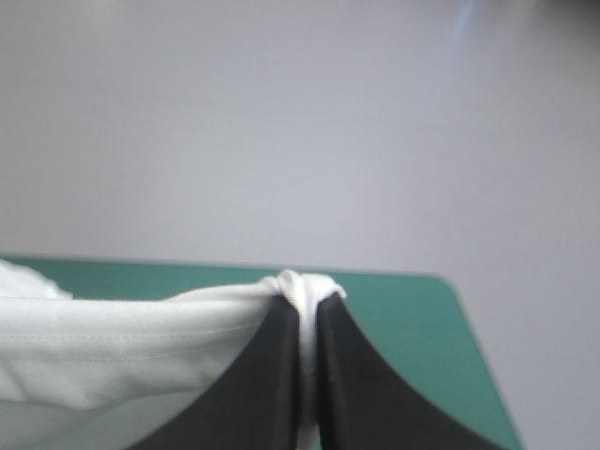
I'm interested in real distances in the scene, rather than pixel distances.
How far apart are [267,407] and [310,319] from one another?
3.9 centimetres

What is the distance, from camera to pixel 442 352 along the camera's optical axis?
0.603 m

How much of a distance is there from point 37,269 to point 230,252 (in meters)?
0.240

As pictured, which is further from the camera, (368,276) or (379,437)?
(368,276)

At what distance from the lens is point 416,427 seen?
64 millimetres

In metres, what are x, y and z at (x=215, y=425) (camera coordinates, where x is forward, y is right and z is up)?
(0.065, -0.012, -0.031)

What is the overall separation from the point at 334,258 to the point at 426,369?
0.198m

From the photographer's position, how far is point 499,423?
0.549 meters

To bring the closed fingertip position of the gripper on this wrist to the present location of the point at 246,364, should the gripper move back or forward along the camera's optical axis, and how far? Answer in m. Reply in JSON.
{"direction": "back", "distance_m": 0.038}

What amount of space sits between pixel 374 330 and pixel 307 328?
0.526 m

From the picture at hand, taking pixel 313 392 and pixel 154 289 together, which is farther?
pixel 154 289

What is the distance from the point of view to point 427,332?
62.1 cm

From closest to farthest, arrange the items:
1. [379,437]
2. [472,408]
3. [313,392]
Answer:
1. [379,437]
2. [313,392]
3. [472,408]

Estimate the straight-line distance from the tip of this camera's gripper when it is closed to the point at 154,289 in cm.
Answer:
51.1

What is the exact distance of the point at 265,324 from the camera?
0.099 metres

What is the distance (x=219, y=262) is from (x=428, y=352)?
0.302m

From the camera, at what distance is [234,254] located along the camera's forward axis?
65.9 centimetres

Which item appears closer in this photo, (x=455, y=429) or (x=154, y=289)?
(x=455, y=429)

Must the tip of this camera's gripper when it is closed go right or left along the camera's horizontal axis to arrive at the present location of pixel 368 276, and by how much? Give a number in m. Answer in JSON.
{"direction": "right", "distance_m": 0.100}

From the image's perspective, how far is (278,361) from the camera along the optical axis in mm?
85

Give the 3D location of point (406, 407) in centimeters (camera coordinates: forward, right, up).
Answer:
(7.0, 1.6, -3.1)

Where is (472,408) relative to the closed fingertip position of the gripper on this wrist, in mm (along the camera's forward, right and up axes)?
(431, 203, -211)

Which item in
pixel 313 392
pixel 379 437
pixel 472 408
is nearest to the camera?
pixel 379 437

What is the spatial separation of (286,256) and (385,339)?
0.590 feet

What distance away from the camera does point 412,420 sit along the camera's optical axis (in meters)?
0.066

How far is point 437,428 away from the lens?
0.208 feet

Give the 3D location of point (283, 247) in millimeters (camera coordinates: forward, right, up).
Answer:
(685, -23, -66)
